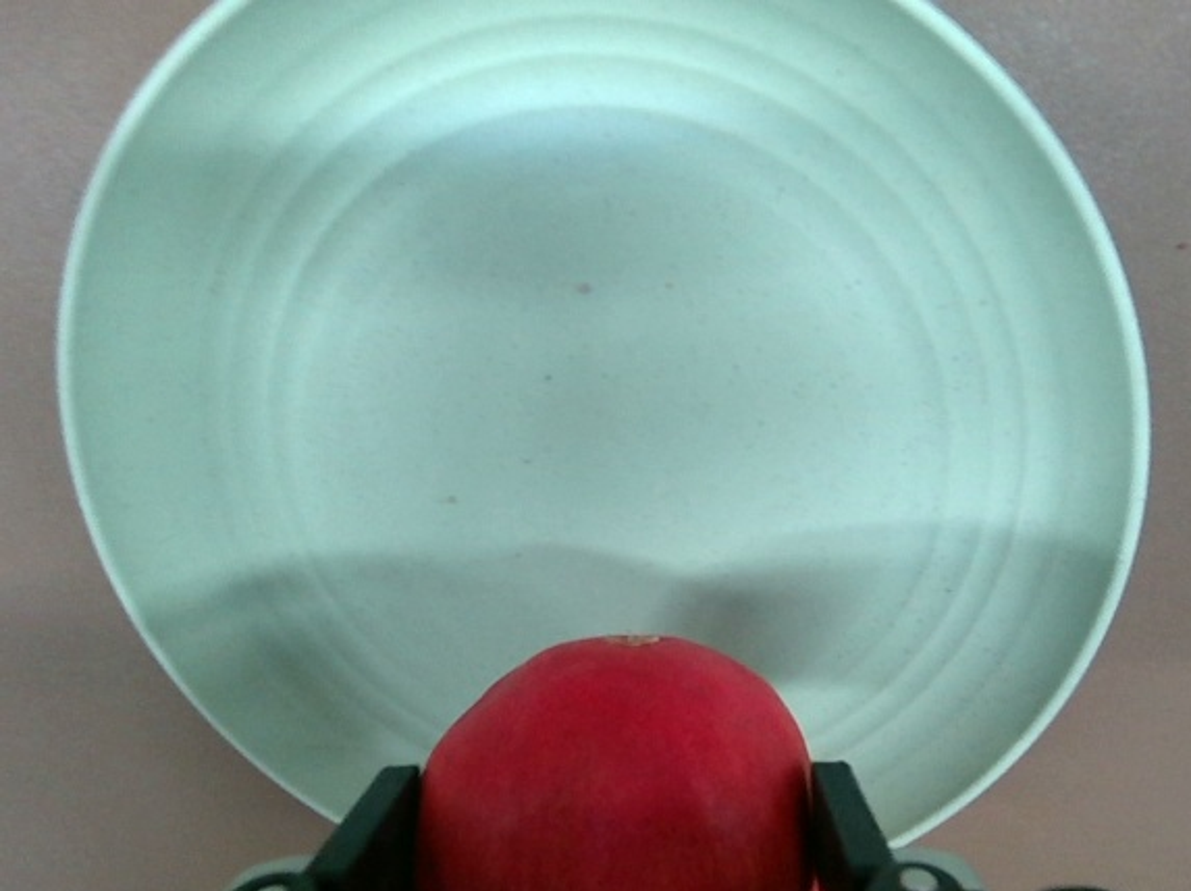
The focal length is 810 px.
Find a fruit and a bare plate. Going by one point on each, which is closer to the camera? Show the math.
Fruit: pixel (616, 802), depth ~ 12.4 cm
Bare plate: pixel (603, 354), depth ~ 17.8 cm
Comparison: 12.4 < 17.8
Closer to the camera: fruit
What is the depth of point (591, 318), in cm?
17.5
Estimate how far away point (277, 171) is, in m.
0.162
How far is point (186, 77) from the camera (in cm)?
14.5
